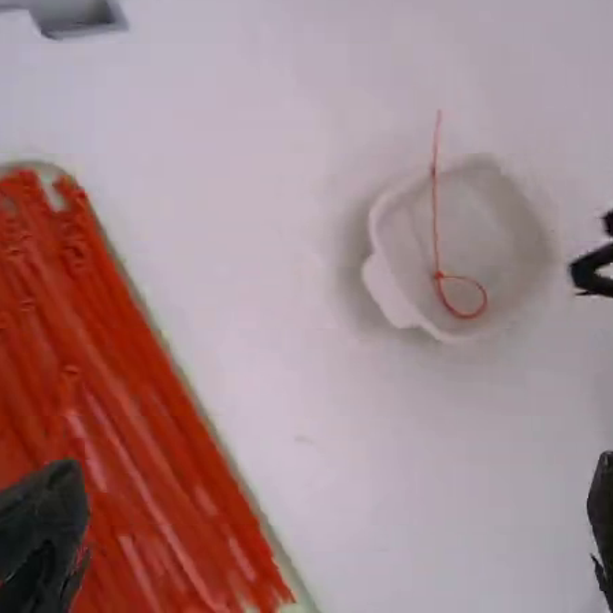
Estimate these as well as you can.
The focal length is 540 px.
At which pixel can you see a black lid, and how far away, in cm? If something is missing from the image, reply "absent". absent
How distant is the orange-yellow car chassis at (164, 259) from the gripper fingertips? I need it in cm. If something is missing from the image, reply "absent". absent
